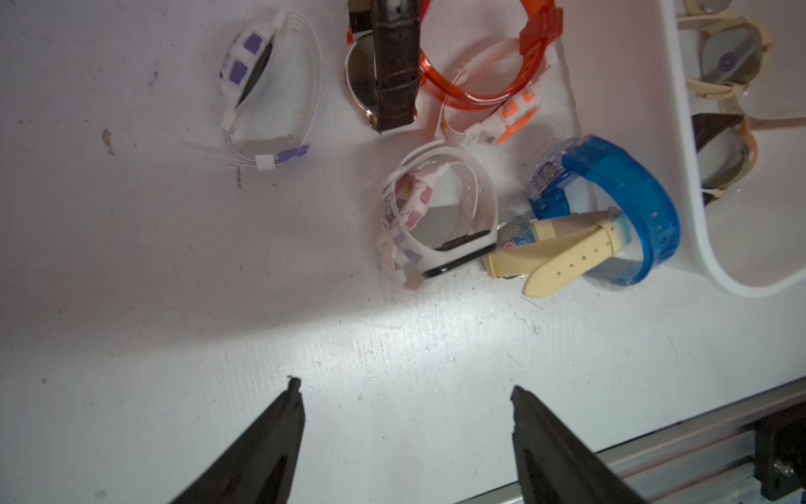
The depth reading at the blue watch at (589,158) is 13 centimetres.
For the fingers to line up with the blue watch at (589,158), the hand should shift 9 centimetres to the right.
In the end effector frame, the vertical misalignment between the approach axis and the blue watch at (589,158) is 6 centimetres up.
